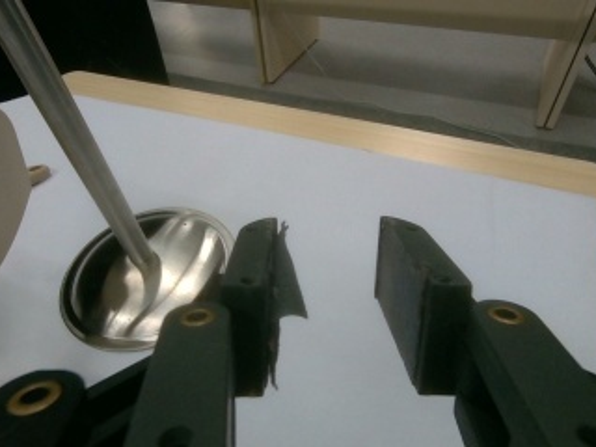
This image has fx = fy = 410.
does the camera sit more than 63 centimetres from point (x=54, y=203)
No
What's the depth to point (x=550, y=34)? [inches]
It's 51.0 inches away.
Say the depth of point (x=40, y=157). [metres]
Approximately 0.465 metres.
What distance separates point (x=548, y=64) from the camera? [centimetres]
165.4 centimetres from the camera.
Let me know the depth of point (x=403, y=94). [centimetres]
That's 172.9 centimetres.
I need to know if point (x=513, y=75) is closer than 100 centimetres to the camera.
No
